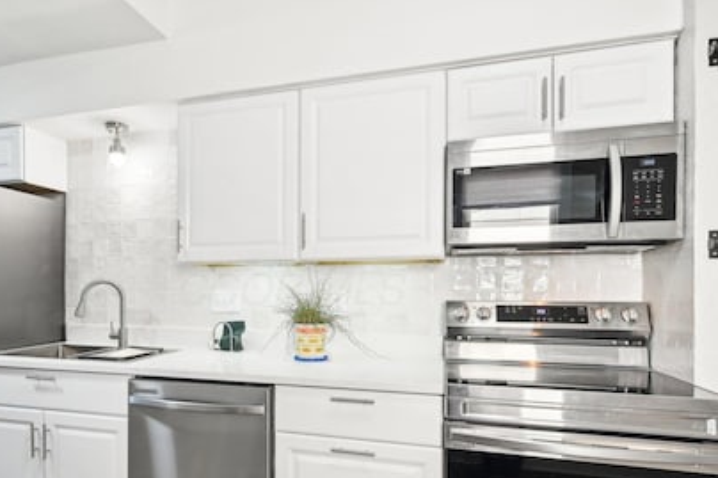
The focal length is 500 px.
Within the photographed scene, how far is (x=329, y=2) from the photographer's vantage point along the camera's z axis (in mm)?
2277

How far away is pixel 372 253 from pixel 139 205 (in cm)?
147

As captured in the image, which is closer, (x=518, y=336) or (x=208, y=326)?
(x=518, y=336)

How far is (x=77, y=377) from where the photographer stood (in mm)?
1983

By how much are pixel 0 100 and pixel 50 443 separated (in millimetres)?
1850

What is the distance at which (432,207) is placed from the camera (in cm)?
212

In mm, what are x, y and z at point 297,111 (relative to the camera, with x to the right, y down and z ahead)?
(-289, -560, 2267)

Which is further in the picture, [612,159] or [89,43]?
[89,43]

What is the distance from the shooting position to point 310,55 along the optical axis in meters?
2.26

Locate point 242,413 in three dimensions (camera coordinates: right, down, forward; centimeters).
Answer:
(-45, 67, 180)

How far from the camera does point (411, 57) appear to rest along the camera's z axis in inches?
85.7

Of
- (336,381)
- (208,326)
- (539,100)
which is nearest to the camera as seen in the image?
(336,381)

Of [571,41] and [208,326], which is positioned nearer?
[571,41]

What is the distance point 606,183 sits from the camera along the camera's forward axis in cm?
194

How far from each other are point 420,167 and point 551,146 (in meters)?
0.48

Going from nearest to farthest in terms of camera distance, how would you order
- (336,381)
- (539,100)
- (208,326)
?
(336,381) → (539,100) → (208,326)

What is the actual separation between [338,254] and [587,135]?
3.35 feet

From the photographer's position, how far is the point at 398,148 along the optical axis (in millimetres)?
2166

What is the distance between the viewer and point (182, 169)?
235 cm

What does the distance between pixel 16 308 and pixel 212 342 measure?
3.42ft

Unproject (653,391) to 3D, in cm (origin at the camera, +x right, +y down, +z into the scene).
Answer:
(90, 48, 164)

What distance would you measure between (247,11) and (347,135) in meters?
0.77

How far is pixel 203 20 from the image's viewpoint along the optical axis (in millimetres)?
2381
